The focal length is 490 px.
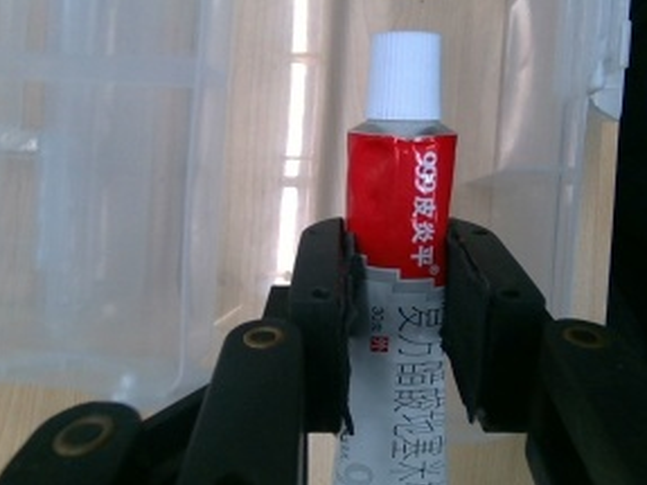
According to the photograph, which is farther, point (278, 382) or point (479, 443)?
point (479, 443)

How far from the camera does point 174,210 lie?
11.22 inches

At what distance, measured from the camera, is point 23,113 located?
0.952 feet

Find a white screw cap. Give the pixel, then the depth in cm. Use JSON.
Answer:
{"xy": [404, 77], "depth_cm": 9.3}

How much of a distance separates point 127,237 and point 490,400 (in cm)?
25.3

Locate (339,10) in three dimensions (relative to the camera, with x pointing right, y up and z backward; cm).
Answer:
(0.9, 12.9, -26.8)

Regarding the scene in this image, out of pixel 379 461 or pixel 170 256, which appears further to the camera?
pixel 170 256

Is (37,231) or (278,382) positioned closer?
(278,382)

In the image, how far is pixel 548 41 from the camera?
0.843ft

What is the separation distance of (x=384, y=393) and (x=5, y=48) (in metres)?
0.308

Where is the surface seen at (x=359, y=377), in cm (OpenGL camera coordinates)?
(0.8, -2.9, -10.4)

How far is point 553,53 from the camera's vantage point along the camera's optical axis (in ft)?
0.843

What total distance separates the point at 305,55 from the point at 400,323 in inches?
8.30

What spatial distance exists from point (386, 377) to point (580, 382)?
0.047 metres

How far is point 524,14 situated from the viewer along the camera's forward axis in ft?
0.844

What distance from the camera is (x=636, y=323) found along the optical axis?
291 mm

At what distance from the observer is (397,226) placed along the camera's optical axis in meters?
0.095

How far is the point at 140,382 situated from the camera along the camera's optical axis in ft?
0.961
